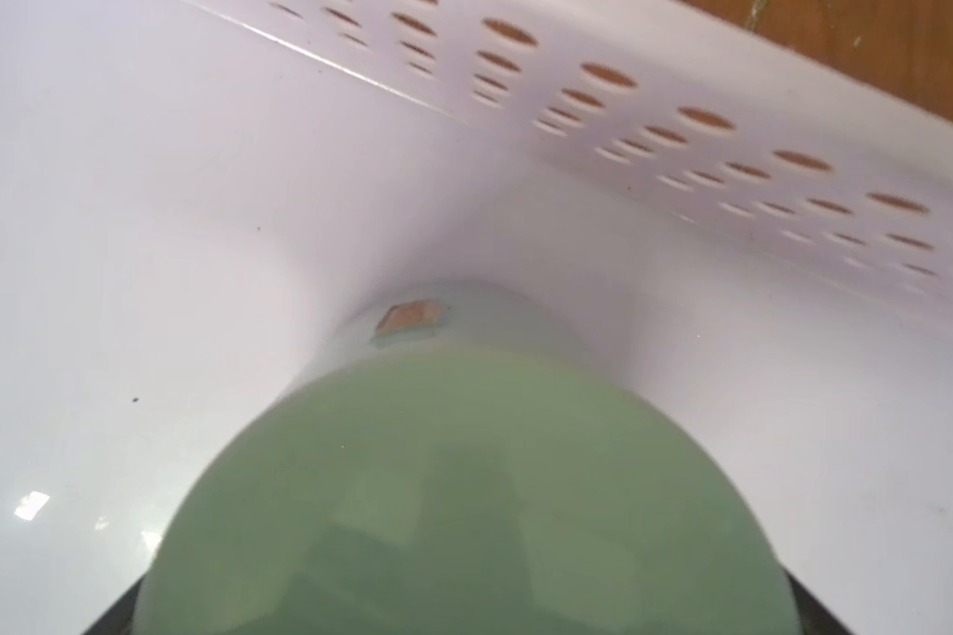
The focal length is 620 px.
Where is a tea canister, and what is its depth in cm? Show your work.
Pixel: (462, 565)
Edges: (159, 546), (771, 546)
Size in pixels = 771 − 159 = 612 px
Actual size ≈ 6.7 cm
Distance = focal length × actual size ÷ size in pixels = 620 × 6.7 ÷ 612 = 6.8 cm
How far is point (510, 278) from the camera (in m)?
0.150
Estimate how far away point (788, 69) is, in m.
0.075
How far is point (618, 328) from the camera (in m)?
0.152
